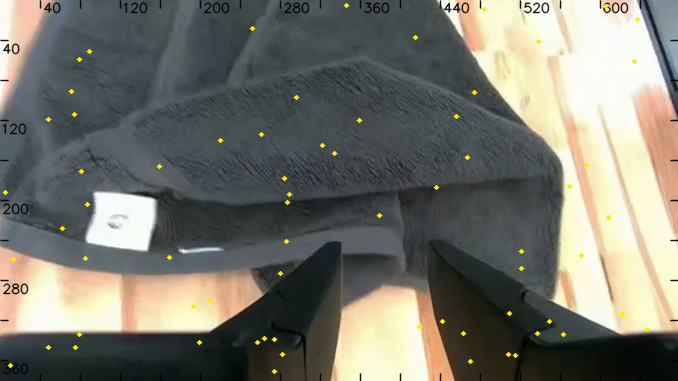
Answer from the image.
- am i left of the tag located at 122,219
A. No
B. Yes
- A. No
